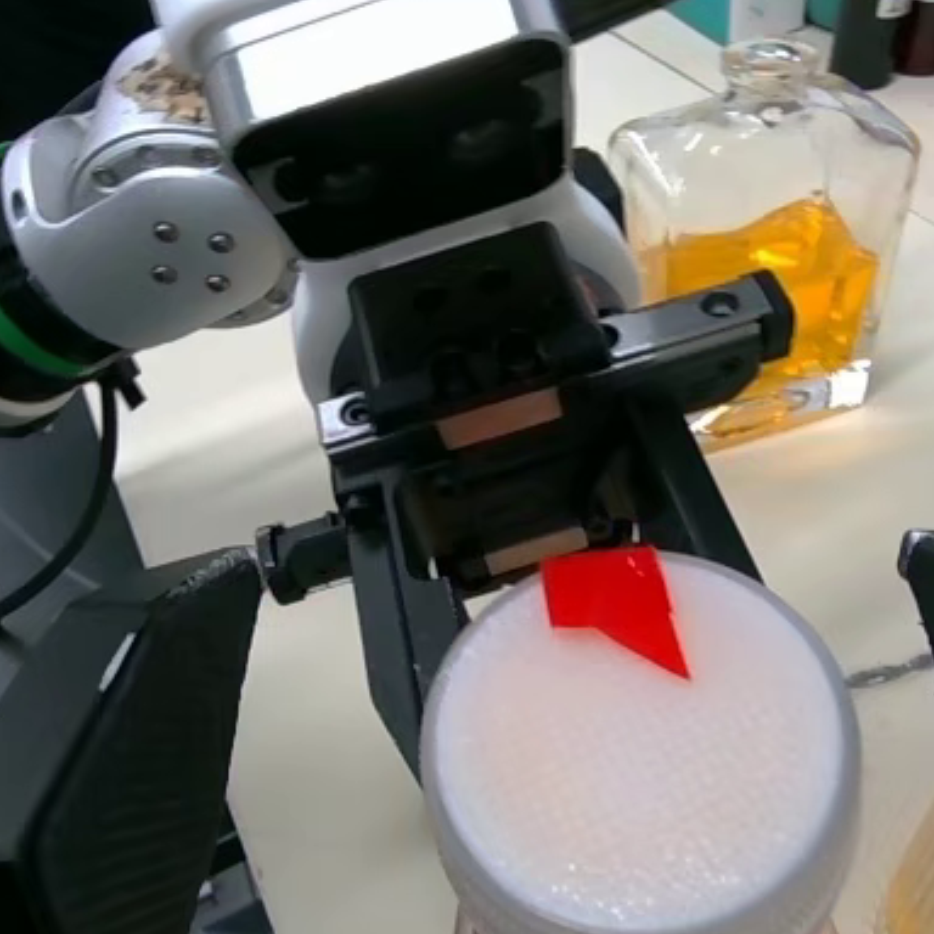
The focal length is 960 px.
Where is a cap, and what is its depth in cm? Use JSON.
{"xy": [640, 767], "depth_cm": 8.0}
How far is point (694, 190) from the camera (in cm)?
30.8
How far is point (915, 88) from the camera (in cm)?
54.8
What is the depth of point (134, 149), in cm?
19.5
